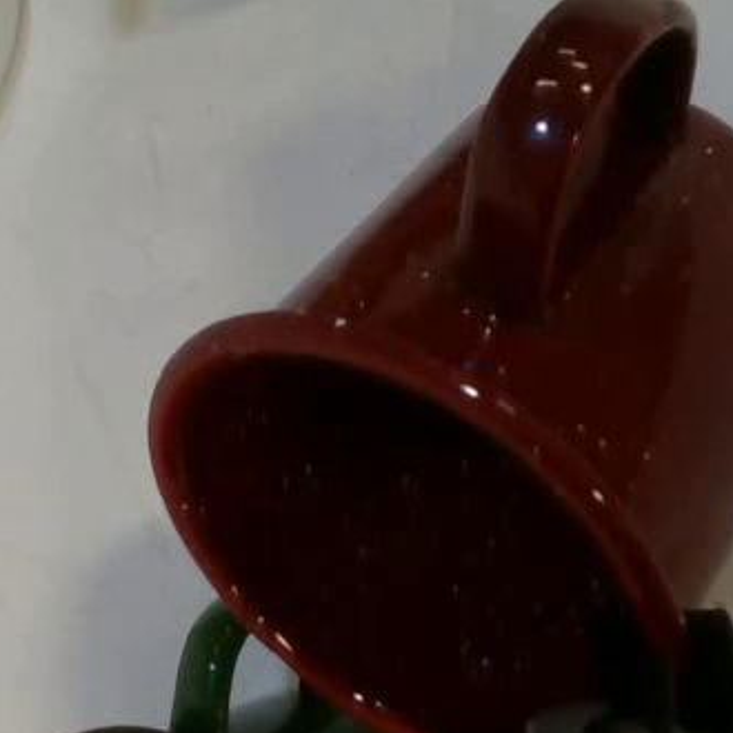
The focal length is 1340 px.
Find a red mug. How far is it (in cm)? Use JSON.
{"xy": [505, 432], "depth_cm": 15.8}
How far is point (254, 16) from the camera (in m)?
0.326
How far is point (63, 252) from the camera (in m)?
0.357
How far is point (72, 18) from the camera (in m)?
0.351
